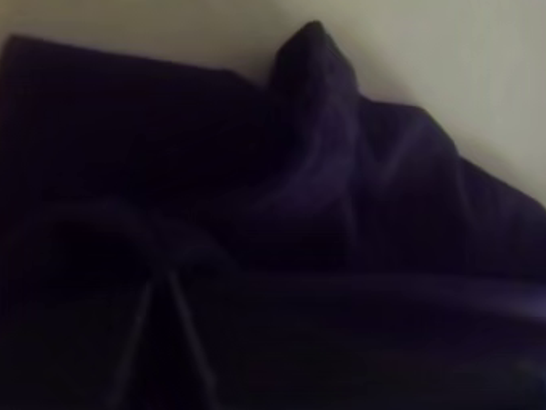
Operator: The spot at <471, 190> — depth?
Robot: 23.6 centimetres
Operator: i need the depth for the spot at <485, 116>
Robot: 26.7 centimetres
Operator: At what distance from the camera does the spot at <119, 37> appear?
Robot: 15.0 centimetres
